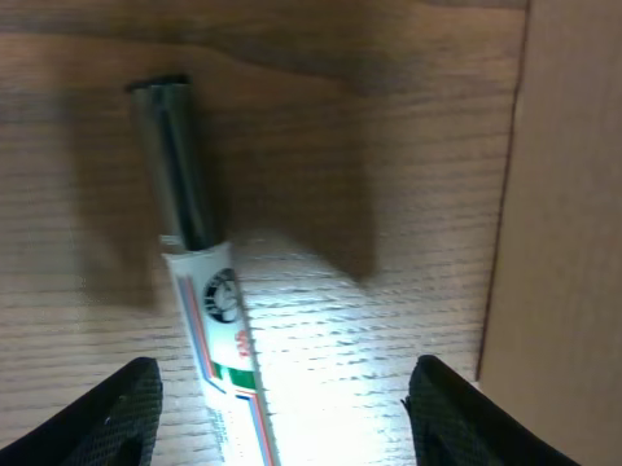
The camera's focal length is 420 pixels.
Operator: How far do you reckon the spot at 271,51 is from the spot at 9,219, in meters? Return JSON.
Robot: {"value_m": 0.076}
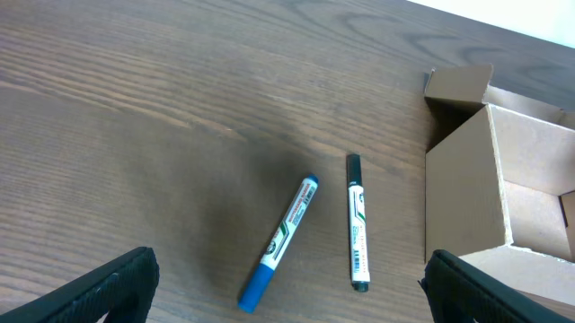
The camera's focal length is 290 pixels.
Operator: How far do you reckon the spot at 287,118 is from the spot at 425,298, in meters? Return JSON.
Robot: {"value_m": 0.235}
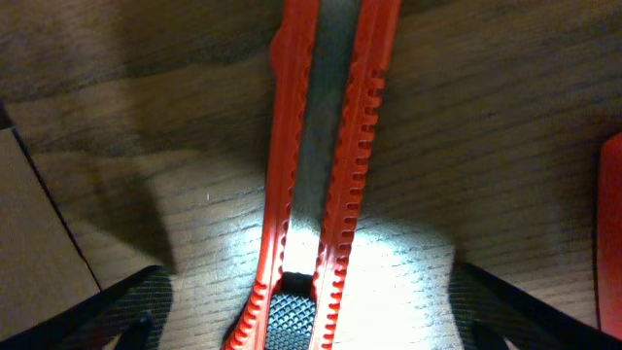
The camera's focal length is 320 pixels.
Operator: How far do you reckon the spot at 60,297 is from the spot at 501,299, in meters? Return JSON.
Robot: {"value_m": 0.139}
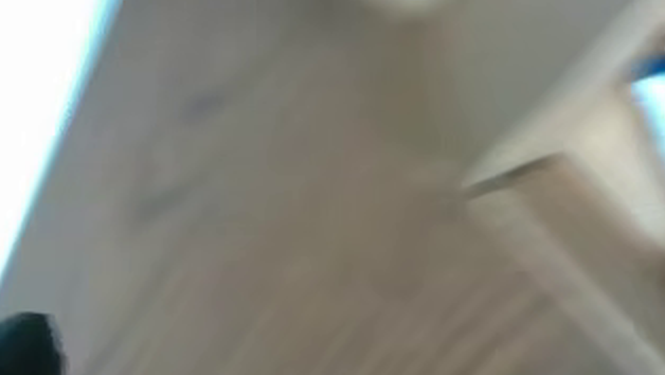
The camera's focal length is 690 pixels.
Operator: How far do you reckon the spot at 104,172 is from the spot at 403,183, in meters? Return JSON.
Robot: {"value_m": 0.233}
